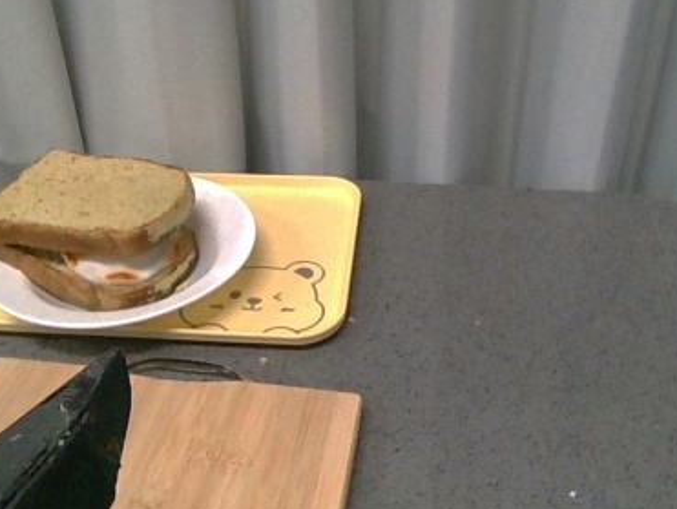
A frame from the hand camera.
What distance is the surface at x=6, y=44 from the camera at? [cm] Tell me briefly.
About 65.2 cm.
What distance is the surface at x=475, y=219 from the camera at? [cm] Tell me briefly.
About 65.8 cm.
What distance is the surface at x=210, y=135 from the camera at? [cm] Tell me briefly.
About 70.5 cm.
What distance is the surface at x=24, y=433 from the camera at? [cm] Tell me briefly.
About 8.2 cm.
What distance is the surface at x=482, y=46 from the camera at? [cm] Tell me briefly.
About 65.1 cm.
What distance is the surface at x=256, y=258 from the camera at? [cm] Tell me briefly.
About 60.4 cm.
